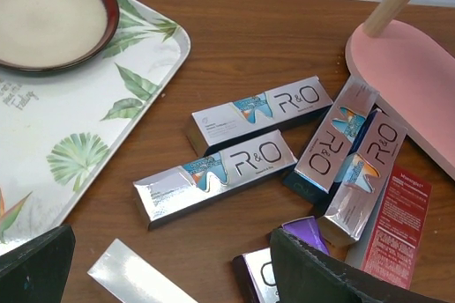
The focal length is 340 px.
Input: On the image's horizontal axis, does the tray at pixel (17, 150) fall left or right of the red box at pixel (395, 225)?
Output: left
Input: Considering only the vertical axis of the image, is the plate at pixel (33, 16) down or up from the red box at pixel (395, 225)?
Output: up
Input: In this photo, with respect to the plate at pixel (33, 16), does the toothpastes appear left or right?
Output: right
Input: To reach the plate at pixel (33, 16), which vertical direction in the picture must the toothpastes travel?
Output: up
